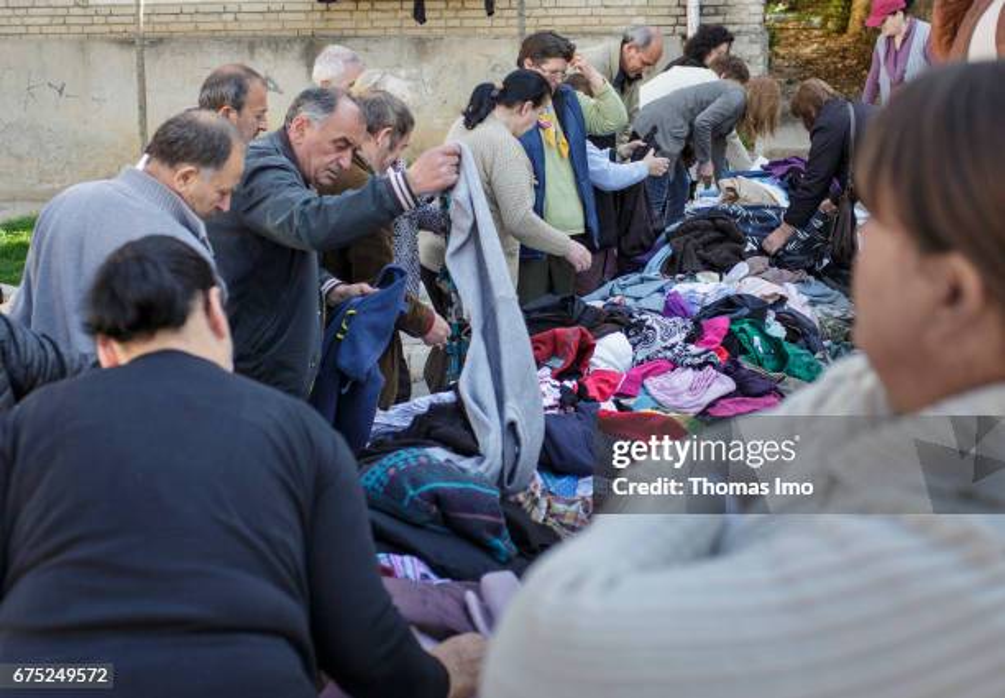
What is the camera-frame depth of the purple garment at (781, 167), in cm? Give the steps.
Edge pixels: (763, 170), (806, 161)
True size across the view ≈ 28.4 cm
Size in the image = √((806 - 763)² + (170 - 161)²) = 44 px
Focal length ≈ 1340 px
Distance from the camera = focal length × true size / size in the image = 1340 × 28.4 / 44 = 864.9 cm
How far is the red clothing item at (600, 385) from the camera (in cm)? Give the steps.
Edge pixels: (581, 380), (622, 380)
True size across the view ≈ 16.1 cm
Size in the image = 622 - 581 = 41 px
Distance from the camera = focal length × true size / size in the image = 1340 × 16.1 / 41 = 526.2 cm
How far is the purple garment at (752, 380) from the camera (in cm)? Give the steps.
Edge pixels: (723, 367), (781, 396)
True size across the view ≈ 25.9 cm
Size in the image = √((781 - 723)² + (396 - 367)²) = 65 px
Distance from the camera = focal length × true size / size in the image = 1340 × 25.9 / 65 = 533.9 cm
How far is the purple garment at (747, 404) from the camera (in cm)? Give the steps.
Edge pixels: (705, 411), (780, 397)
True size across the view ≈ 29.5 cm
Size in the image = √((780 - 705)² + (411 - 397)²) = 76 px
Distance from the camera = focal length × true size / size in the image = 1340 × 29.5 / 76 = 520.1 cm
